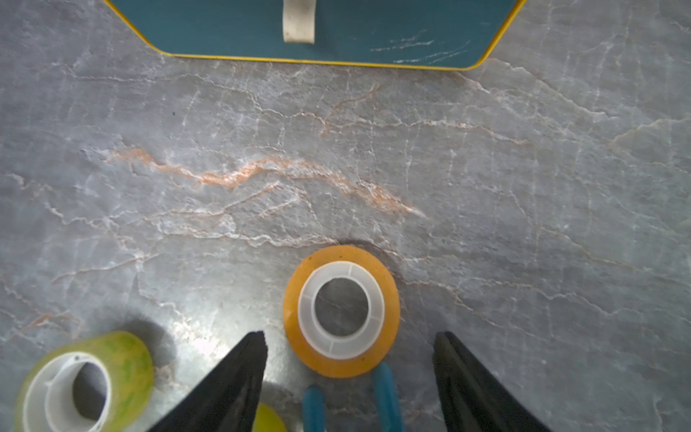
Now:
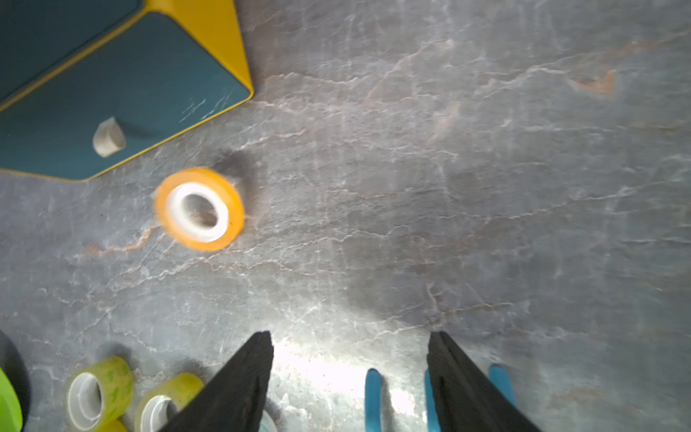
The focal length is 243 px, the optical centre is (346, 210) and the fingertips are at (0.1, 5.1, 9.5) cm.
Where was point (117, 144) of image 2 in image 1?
[314, 33]
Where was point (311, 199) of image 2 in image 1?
[519, 229]
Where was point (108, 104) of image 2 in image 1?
out of view
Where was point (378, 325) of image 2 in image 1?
[581, 427]
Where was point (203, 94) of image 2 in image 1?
[438, 34]
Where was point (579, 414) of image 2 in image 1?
out of view
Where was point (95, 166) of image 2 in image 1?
[215, 45]
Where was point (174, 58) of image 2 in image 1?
out of view
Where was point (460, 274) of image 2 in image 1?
out of view
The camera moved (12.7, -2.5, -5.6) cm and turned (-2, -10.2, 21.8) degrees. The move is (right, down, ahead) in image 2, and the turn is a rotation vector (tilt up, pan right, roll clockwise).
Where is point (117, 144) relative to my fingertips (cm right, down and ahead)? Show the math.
Same point in image 1: (314, 33)
Lens distortion: small
Without the rotation = (314, 33) rotated by (2, 10.2, -21.8) degrees = (292, 42)
Parallax in x = 292 − 117 = 175 px
Pixels from centre = 292 − 346 = -54 px
Depth = (focal length × move right − pixels from centre × move ahead) ÷ parallax = (243 × 12.7 − (-54) × (-5.6)) ÷ 175 = (3086.1 − 302.4) ÷ 175 = 2783.7 ÷ 175 = 15.9 cm
Right of the camera ≈ -15.1 cm
Down from the camera ≈ -4.1 cm
Offset = (right, down, depth) − fingertips = (-15.1, -4.1, 15.9) − (0.1, 5.1, 9.5) = (-15.2, -9.2, 6.4) cm
Would the fingertips close on that exact spot? no
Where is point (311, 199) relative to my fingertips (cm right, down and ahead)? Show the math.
Same point in image 1: (519, 229)
Lens distortion: small
Without the rotation = (519, 229) rotated by (2, 10.2, -21.8) degrees = (586, 138)
Parallax in x = 586 − 311 = 275 px
Pixels from centre = 586 − 346 = 240 px
Depth = (focal length × move right − pixels from centre × move ahead) ÷ parallax = (243 × 12.7 − 240 × (-5.6)) ÷ 275 = (3086.1 − (-1344)) ÷ 275 = 4430.1 ÷ 275 = 16.1 cm
Right of the camera = (x − centre x) × depth ÷ focal length = (311 − 346) × 16.1 ÷ 243 = -2.3 cm
Down from the camera = (y − centre y) × depth ÷ focal length = (199 − 210) × 16.1 ÷ 243 = -0.7 cm
Offset = (right, down, depth) − fingertips = (-2.3, -0.7, 16.1) − (0.1, 5.1, 9.5) = (-2.4, -5.8, 6.6) cm
Would the fingertips close on that exact spot? no
